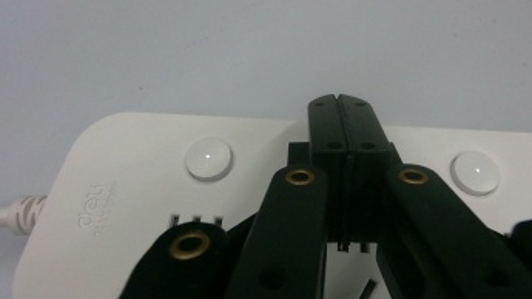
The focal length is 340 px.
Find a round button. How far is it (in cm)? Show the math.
Position in the image: (474, 170)
Edges: (452, 173), (498, 173)
Size in the image = 498 − 452 = 46 px
Actual size ≈ 1.6 cm
Distance = focal length × actual size ÷ size in the image = 340 × 1.6 ÷ 46 = 11.8 cm
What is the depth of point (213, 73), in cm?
16.9
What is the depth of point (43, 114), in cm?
15.5
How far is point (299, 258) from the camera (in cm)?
5.5
